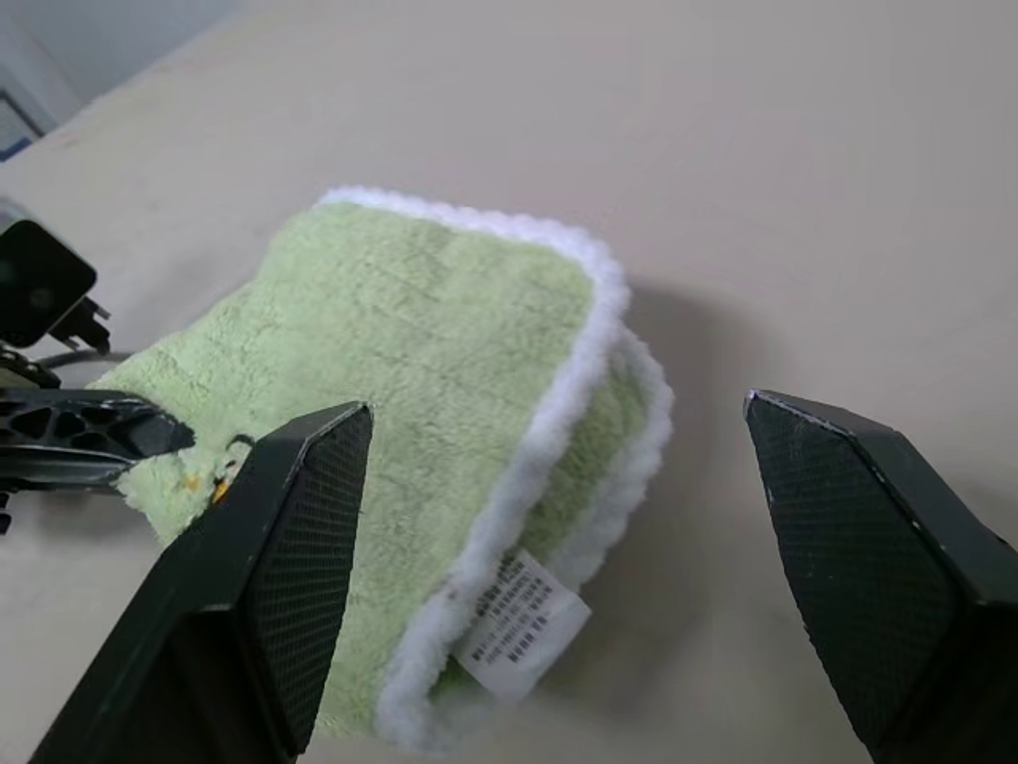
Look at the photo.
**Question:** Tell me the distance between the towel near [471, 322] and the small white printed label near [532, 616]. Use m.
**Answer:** ~0.069 m

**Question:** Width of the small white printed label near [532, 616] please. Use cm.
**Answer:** ~2.3 cm

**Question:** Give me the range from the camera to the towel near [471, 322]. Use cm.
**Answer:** ~15.3 cm

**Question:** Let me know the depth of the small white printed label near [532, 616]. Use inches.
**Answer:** ~4.7 in

